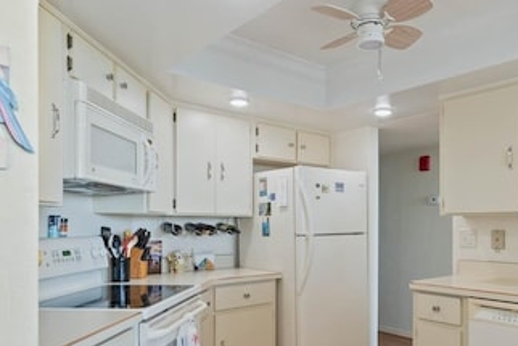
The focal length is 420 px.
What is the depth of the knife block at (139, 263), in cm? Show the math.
Endpoints: (138, 248), (138, 279)
Actual span ≈ 20.5 cm
Apparent span = 279 - 248 = 31 px
Distance = focal length × actual span / apparent span = 420 × 20.5 / 31 = 277.7 cm
